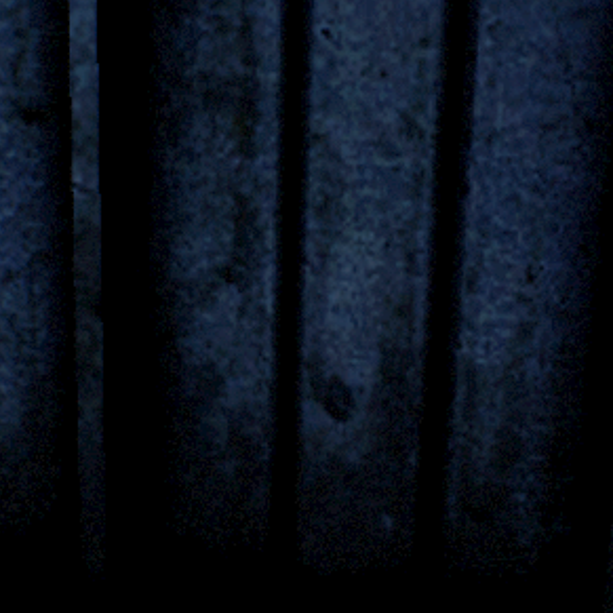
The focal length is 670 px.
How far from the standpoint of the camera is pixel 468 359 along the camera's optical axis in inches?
69.6

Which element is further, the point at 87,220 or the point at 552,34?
the point at 87,220

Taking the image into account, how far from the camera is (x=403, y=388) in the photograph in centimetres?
182

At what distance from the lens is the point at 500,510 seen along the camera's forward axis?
1.78 m

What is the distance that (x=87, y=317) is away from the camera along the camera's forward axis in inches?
74.9

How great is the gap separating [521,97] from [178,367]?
46.4 inches

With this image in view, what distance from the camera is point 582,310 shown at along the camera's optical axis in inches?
66.1

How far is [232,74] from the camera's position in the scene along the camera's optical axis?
6.14 ft

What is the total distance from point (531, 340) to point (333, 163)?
70cm

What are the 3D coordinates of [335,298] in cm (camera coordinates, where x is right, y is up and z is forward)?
(9, 2, 185)

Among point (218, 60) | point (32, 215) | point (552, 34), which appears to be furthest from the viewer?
point (32, 215)

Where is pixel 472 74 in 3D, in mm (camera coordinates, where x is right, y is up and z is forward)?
(432, 587, 1707)

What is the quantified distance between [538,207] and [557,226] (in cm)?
7

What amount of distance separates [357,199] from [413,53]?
0.39 m

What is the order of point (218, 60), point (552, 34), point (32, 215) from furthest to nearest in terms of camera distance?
point (32, 215) → point (218, 60) → point (552, 34)

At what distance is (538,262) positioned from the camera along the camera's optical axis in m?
1.70

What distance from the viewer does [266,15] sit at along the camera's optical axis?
1833 millimetres

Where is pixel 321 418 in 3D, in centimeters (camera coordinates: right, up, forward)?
(5, -32, 189)

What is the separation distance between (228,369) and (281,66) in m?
0.82

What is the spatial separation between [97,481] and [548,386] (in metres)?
1.25

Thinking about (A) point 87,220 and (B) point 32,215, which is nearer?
(A) point 87,220

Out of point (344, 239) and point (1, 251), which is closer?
point (344, 239)

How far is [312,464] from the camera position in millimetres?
1906
